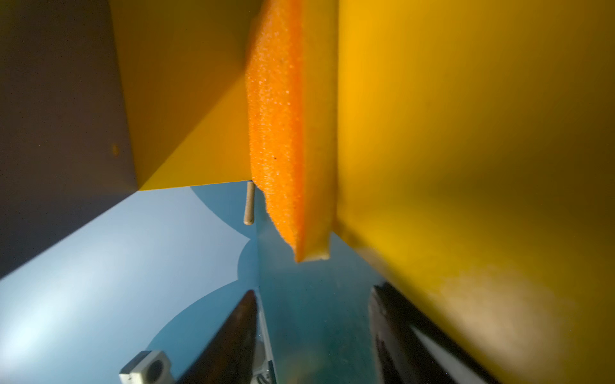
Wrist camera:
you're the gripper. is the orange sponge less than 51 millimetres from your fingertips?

no

